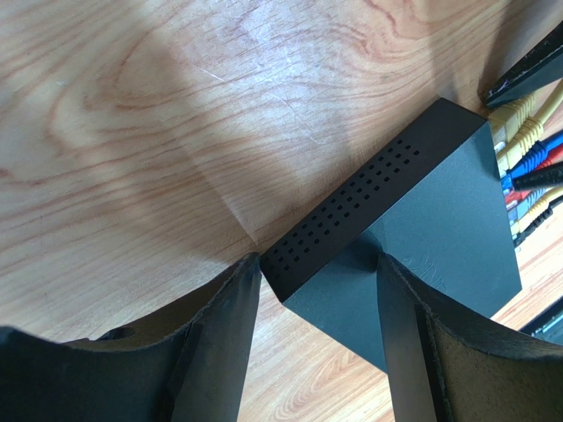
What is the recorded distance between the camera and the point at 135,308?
0.142 meters

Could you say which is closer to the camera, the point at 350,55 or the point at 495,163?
the point at 350,55

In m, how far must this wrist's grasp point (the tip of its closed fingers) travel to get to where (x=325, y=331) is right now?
0.031

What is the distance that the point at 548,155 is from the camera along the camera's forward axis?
0.571ft

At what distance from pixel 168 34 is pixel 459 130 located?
0.103m

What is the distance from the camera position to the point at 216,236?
13.9cm

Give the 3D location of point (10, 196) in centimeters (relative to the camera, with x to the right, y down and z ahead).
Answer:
(-7.0, -0.4, 10.5)

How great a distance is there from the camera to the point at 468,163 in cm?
14.0

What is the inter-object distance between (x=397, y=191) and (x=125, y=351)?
0.363ft

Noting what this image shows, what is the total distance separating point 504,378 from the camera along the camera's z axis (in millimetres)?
45

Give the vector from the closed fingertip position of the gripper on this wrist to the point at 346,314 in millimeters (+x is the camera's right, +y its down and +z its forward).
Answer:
(13, 23, 8)

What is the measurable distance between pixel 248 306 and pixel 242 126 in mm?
58

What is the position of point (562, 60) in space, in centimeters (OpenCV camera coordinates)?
(10.1, -5.4, 12.7)

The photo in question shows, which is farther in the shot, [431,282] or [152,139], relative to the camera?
[431,282]

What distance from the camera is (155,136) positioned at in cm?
11.1

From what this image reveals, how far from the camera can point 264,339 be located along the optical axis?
0.608 ft

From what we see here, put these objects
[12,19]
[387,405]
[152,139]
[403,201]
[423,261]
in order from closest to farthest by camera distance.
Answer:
1. [12,19]
2. [152,139]
3. [403,201]
4. [423,261]
5. [387,405]

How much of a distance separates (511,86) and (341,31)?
3.08 inches

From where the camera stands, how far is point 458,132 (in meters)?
0.136

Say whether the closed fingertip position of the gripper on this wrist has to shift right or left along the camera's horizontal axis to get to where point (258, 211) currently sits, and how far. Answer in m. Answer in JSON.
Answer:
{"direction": "left", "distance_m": 0.022}

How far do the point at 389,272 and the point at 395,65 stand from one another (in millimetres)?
72

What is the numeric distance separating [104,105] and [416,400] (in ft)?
0.346

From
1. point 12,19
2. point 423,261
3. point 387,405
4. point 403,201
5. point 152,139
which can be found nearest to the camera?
point 12,19

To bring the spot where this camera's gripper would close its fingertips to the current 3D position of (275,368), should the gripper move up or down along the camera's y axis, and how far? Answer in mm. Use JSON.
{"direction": "down", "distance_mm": 64}

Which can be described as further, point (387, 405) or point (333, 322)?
point (387, 405)

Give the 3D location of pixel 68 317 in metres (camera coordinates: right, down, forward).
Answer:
(-0.070, 0.035, 0.132)

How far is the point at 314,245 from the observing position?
143 mm
